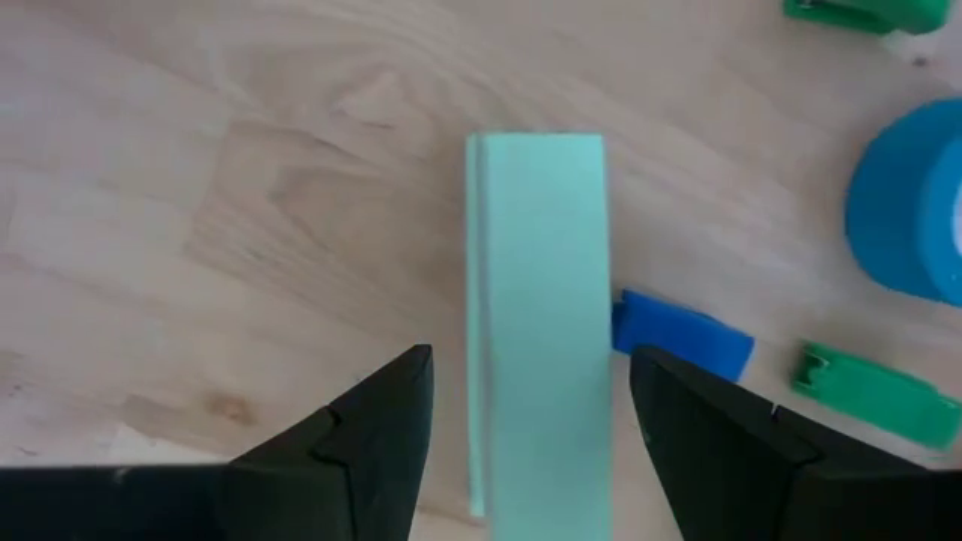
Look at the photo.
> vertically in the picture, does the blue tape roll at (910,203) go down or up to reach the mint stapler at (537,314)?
Down.
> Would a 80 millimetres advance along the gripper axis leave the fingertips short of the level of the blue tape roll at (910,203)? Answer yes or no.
No.
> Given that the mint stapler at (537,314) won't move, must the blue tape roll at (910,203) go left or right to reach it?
Left.
